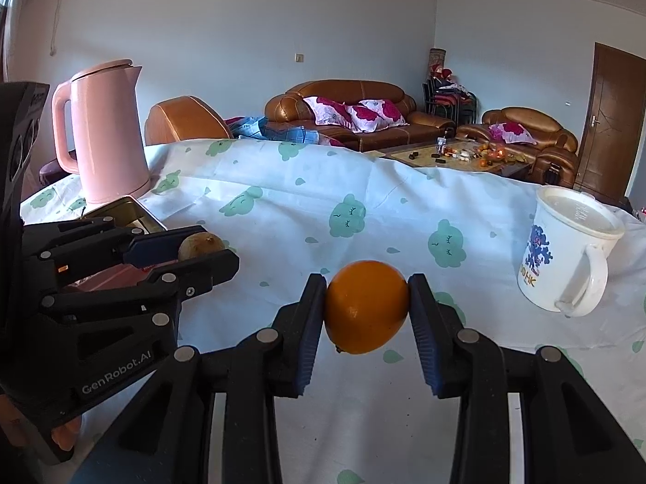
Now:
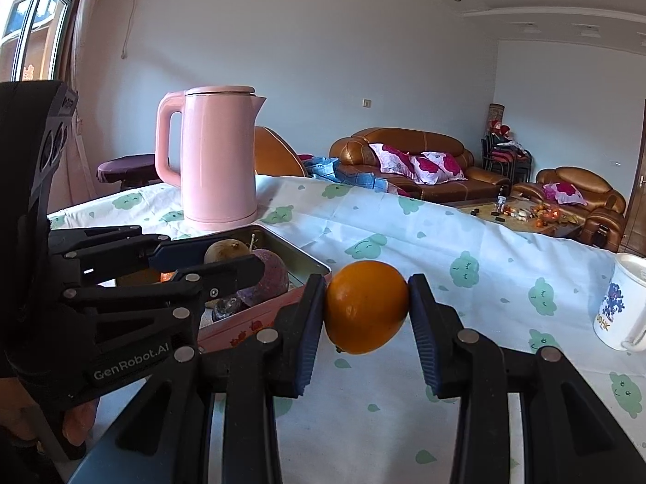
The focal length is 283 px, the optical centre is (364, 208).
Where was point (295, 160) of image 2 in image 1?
[219, 125]
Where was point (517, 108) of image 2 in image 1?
[460, 52]
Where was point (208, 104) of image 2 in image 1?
[88, 86]
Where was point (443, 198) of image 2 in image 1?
[382, 144]
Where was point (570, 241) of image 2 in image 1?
[485, 174]
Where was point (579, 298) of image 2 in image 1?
[498, 244]
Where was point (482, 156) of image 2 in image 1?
[425, 100]
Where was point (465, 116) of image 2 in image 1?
[405, 62]
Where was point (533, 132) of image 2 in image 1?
[477, 74]
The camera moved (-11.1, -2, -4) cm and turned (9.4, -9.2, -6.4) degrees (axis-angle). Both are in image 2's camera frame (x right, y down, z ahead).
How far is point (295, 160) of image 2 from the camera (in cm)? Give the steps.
Same point in image 1: (219, 125)
Lens distortion: too large to triangulate
Estimated depth ≈ 138.8 cm
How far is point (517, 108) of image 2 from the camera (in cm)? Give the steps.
Same point in image 1: (460, 52)
Lens distortion: too large to triangulate
Estimated depth ≈ 382.4 cm
